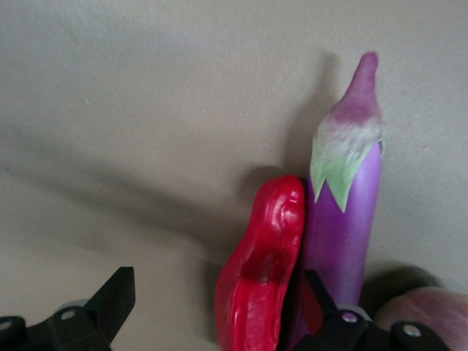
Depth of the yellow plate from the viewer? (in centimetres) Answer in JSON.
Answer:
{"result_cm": null}
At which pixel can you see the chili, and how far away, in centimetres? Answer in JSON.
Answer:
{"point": [263, 278], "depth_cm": 15.2}
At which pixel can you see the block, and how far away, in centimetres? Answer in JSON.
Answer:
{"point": null, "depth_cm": null}
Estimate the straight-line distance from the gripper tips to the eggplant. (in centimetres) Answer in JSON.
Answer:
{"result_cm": 8.1}
